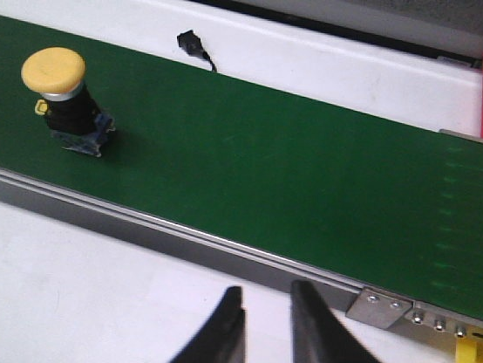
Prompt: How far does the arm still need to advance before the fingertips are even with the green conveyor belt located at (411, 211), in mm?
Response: 195 millimeters

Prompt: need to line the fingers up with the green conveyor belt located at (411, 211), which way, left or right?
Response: right

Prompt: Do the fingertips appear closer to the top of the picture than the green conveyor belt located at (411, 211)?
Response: no

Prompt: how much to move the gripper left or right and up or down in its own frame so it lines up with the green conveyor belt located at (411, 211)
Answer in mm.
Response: 102 millimeters to the right, 48 millimeters down

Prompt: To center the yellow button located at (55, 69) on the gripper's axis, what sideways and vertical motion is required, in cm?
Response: 13.0 centimeters to the left, 5.3 centimeters up

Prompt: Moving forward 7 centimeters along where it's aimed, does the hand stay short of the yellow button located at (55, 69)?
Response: yes

